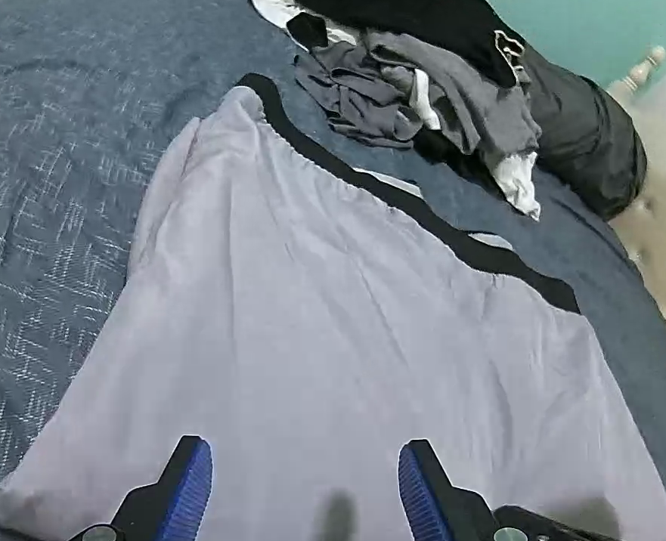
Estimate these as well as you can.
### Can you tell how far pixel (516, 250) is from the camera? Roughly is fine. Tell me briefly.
In camera coordinates, pixel (516, 250) has a depth of 22 in.

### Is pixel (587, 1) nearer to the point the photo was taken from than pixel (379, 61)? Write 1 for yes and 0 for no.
0

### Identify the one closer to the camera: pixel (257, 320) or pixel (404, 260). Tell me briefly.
Looking at pixel (257, 320) and pixel (404, 260), the camera sits closer to pixel (257, 320).

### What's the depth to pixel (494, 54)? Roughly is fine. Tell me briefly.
The distance from the camera to pixel (494, 54) is 23 in.

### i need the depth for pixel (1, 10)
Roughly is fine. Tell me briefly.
Pixel (1, 10) appears at a camera distance of 10 in.

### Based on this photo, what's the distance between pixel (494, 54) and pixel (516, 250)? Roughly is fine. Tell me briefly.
The distance from pixel (494, 54) to pixel (516, 250) is 11 in.

